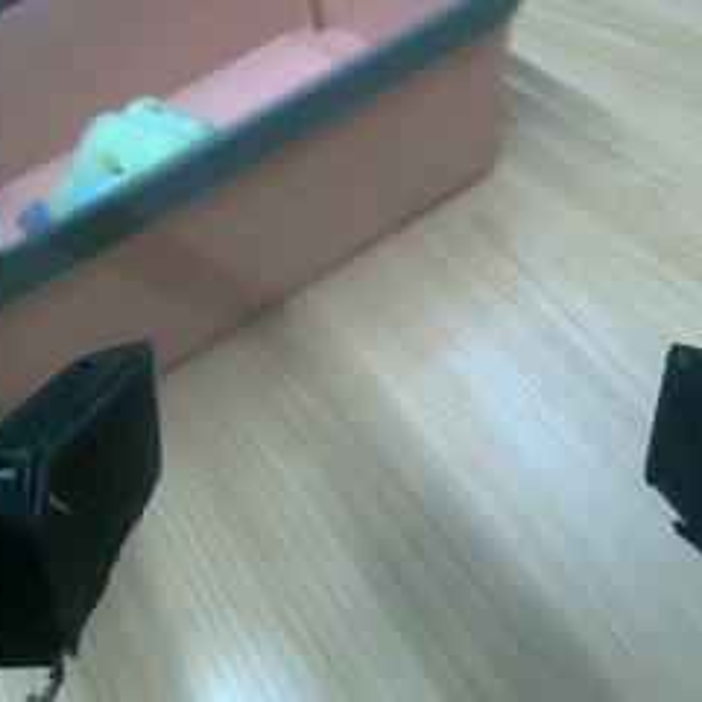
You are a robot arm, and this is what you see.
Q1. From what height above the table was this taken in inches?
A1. 7.8 inches

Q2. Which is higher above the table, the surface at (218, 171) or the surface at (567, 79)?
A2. The surface at (218, 171)

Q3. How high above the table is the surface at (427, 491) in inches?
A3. 0.0 inches

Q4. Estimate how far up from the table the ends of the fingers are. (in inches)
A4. 4.0 inches

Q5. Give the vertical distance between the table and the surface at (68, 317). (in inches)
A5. 2.1 inches

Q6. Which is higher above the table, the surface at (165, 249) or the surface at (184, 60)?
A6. The surface at (165, 249)

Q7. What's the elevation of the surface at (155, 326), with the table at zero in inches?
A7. 1.1 inches

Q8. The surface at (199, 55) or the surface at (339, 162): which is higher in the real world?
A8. The surface at (339, 162)

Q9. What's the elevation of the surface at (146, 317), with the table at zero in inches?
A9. 1.4 inches

